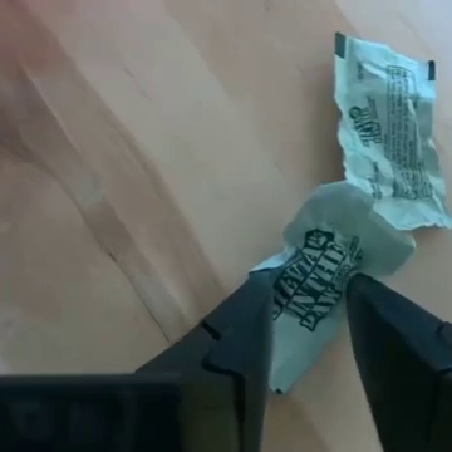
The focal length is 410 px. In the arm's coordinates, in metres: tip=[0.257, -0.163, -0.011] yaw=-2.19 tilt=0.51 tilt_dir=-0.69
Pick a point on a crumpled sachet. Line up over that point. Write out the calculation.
Crumpled sachet: pixel (313, 283)
Going straight down, the gripper lands at: (319, 292)
Error right in the picture: about -0.003 m
Error up in the picture: about 0.003 m
Picture right, in the arm's axes = (cos(yaw), sin(yaw)) = (cos(-2.19), sin(-2.19)) = (-0.580, -0.814)
Picture up, in the arm's axes = (-sin(yaw), cos(yaw)) = (0.814, -0.580)
Move = error right * picture right + error up * picture up = -0.003 * (-0.580, -0.814) + 0.003 * (0.814, -0.580) = (0.004, 0.001) m
New position = tip + move = (0.257, -0.163) + (0.004, 0.001) = (0.261, -0.162) m
Length of the move = sqrt(0.004^2 + 0.001^2) = 0.004 m
Lined up already (within 0.02 m)? 0.004 < 0.02, so yes
